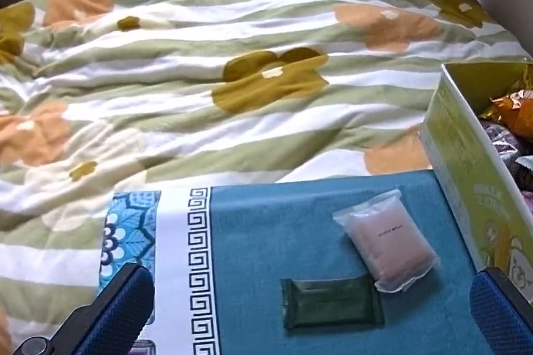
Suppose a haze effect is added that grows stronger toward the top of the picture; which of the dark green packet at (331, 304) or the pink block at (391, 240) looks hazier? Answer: the pink block
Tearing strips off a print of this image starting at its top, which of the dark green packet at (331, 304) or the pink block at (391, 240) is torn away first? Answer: the pink block
